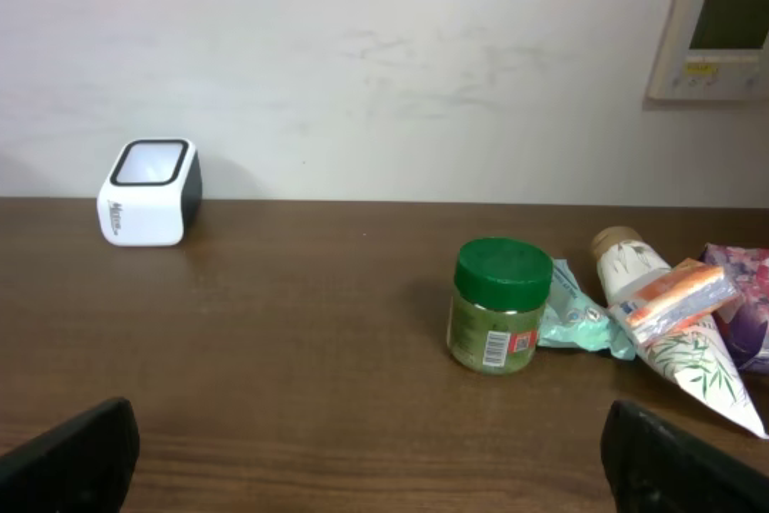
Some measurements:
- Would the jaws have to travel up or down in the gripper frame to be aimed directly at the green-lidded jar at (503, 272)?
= down
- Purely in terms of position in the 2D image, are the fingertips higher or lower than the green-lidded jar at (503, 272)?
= lower
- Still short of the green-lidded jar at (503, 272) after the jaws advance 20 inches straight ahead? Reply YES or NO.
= NO
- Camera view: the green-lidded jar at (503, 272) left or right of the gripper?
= right
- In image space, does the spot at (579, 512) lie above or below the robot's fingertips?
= below
